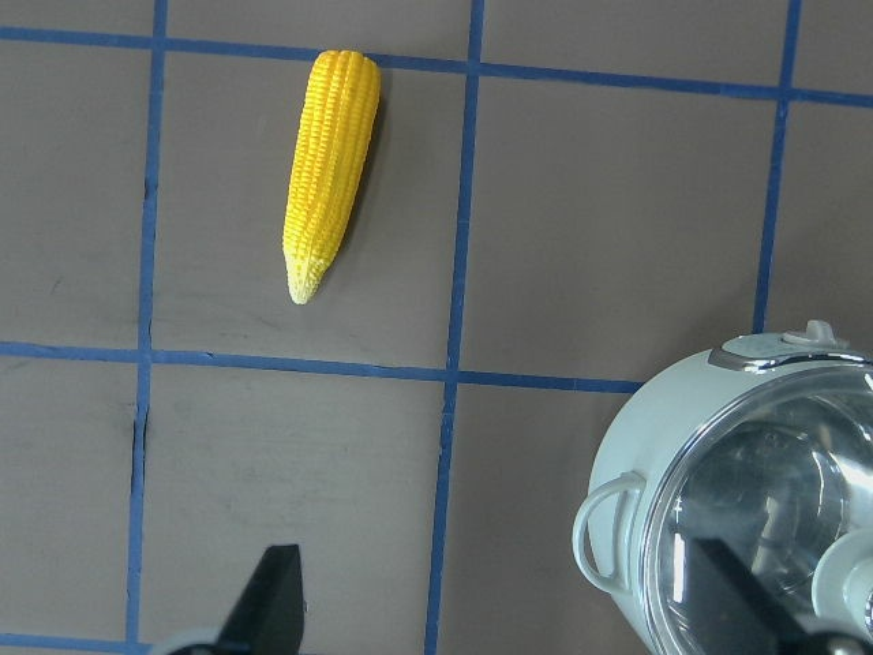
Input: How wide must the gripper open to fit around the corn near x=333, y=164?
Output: 5.0 cm.
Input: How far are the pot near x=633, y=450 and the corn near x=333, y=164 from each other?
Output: 28.3 cm.
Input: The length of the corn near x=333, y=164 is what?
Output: 18.5 cm.
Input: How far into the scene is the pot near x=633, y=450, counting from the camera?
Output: 41.1 cm.
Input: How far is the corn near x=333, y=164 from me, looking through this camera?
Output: 44.6 cm.
